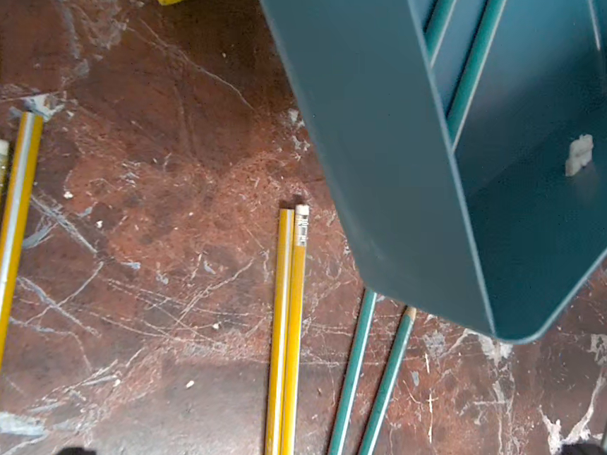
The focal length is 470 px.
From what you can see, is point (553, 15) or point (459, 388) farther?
point (459, 388)

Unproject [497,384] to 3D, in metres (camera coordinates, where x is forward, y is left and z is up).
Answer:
(0.317, -0.131, -0.098)

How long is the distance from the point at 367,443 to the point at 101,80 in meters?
0.21

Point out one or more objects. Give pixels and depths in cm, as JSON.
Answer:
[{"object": "marble", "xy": [165, 146], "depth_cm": 20.8}]

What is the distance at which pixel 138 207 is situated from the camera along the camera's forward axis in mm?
204

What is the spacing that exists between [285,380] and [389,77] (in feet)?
0.55

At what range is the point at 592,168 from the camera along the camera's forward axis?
0.17 metres

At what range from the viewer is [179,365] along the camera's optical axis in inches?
8.49

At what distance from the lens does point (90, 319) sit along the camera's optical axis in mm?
198

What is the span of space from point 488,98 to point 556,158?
0.122 feet

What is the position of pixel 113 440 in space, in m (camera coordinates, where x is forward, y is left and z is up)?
(0.205, 0.077, -0.082)

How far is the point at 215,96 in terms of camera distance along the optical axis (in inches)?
8.56

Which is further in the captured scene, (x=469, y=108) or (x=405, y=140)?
(x=469, y=108)

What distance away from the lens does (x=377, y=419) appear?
26.4 centimetres

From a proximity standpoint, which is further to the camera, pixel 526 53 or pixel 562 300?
pixel 526 53

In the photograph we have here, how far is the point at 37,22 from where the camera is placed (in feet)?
0.60

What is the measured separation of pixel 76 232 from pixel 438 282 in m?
0.14

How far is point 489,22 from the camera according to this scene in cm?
18.7
